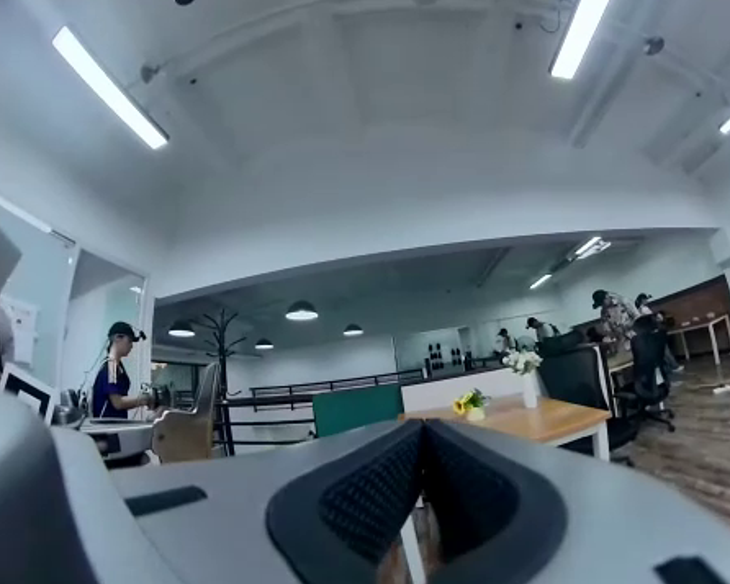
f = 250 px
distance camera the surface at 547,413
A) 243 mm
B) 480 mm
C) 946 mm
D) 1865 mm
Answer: C
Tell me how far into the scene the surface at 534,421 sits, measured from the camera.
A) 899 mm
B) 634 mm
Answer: A
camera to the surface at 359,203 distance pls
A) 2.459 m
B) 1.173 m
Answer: A
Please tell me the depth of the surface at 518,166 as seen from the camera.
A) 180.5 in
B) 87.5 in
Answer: B
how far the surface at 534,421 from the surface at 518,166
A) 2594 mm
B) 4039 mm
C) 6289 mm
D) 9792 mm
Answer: A
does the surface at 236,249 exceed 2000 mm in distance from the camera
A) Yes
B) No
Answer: A
